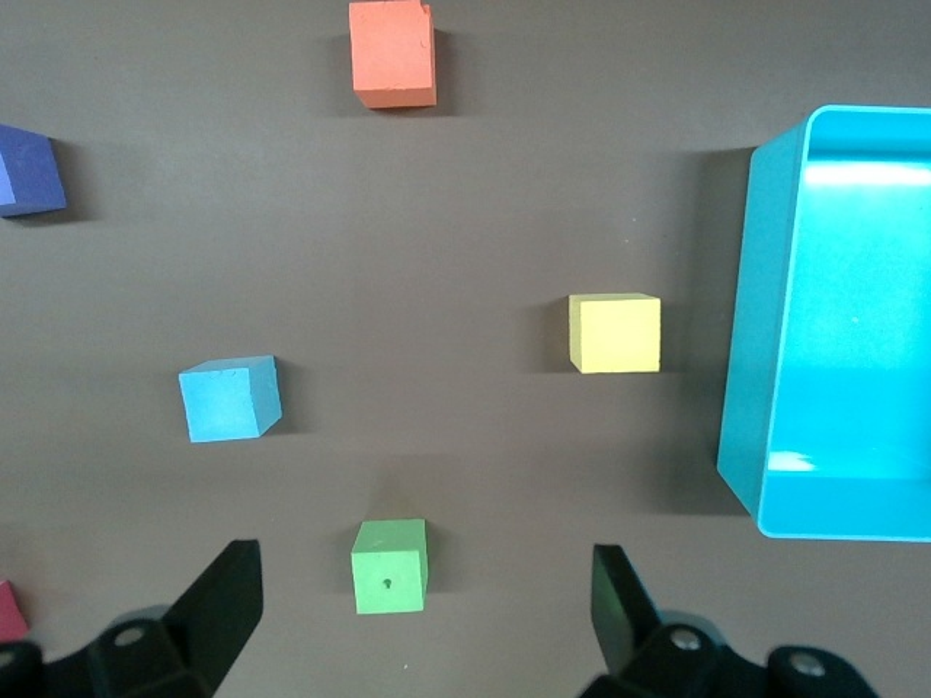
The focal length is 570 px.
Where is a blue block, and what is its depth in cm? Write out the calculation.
Pixel: (230, 393)
Edge pixels: (186, 405), (278, 392)
Size in the image = √((278 - 186)² + (405 - 392)²) = 93 px
Real size ≈ 7.7 cm
Distance = focal length · real size / size in the image = 570 · 7.7 / 93 = 47.2 cm
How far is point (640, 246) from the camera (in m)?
0.50
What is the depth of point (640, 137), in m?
0.48
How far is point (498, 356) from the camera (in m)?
0.52
